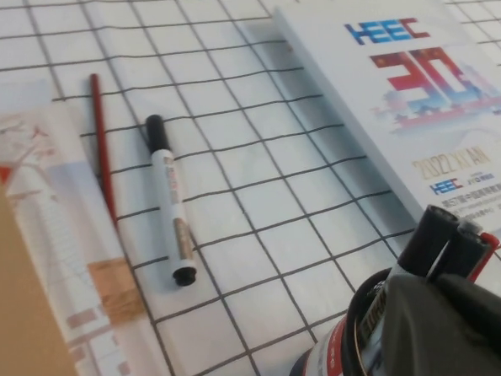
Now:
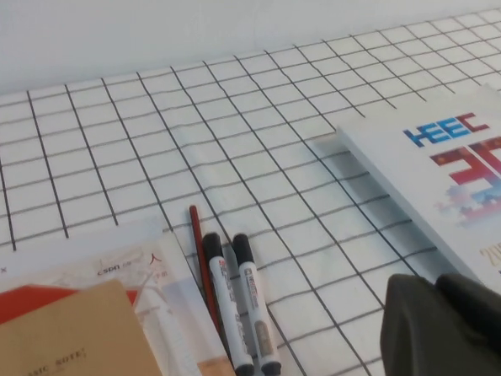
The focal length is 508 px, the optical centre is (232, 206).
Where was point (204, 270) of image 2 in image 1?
[103, 153]
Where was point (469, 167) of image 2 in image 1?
[408, 73]
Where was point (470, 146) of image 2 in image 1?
[410, 52]
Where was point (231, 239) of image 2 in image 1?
[140, 120]
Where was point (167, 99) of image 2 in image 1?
out of view
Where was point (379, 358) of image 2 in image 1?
[298, 271]
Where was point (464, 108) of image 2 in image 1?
[407, 12]
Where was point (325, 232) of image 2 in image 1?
[250, 127]
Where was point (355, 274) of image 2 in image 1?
[279, 177]
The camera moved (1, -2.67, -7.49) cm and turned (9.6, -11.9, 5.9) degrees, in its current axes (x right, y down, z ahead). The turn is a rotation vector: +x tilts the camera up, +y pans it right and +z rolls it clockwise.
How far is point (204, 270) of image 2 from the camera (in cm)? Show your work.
Match in image 1: (103, 153)
Lens distortion: small
With the camera's turn undone = (103, 153) rotated by (-9.6, 11.9, -5.9) degrees = (211, 247)
Parallax in y = 247 - 270 = -23 px
Pixels from centre = 247 - 206 = 41 px
Depth = (focal length × move down - pixels from centre × move ahead) / parallax = (508 × (-2.67) - 41 × (-7.49)) / (-23) = (-1356.36 - (-307.09)) / (-23) = -1049.27 / (-23) = 45.6 cm
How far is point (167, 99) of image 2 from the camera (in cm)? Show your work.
Match in image 1: out of view, so can't triangulate
Depth ≈ 66.3 cm
